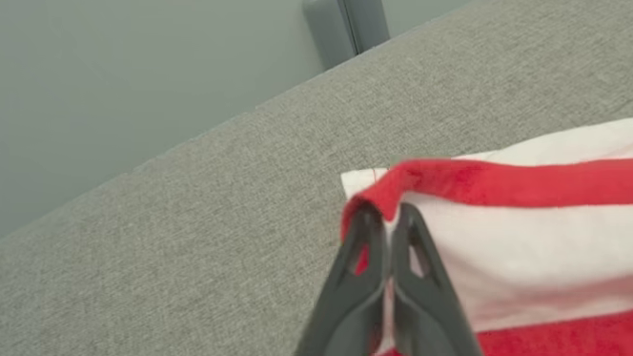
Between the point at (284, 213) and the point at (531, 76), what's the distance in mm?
114 mm or so.

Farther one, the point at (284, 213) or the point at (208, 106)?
Probably the point at (208, 106).

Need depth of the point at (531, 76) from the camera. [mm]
183 mm from the camera.

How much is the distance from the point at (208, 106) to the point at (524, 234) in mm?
About 433 mm apart.

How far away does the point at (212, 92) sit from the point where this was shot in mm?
Roughly 502 mm from the viewpoint.

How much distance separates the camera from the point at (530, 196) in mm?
About 133 mm from the camera.

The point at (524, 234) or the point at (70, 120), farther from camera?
Probably the point at (70, 120).

